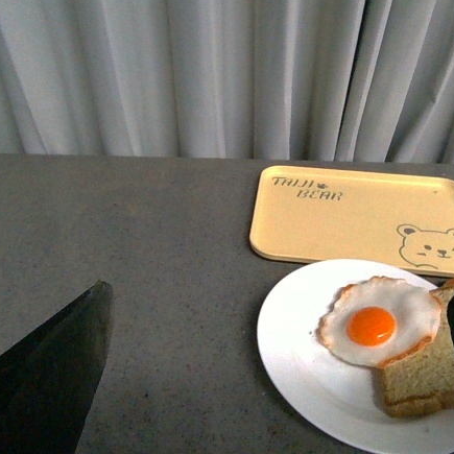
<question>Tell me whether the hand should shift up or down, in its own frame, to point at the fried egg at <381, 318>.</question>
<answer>down</answer>
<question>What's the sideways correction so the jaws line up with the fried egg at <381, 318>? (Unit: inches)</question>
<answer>4.4 inches right</answer>
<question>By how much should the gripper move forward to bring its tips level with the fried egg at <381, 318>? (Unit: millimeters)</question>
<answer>186 millimeters</answer>
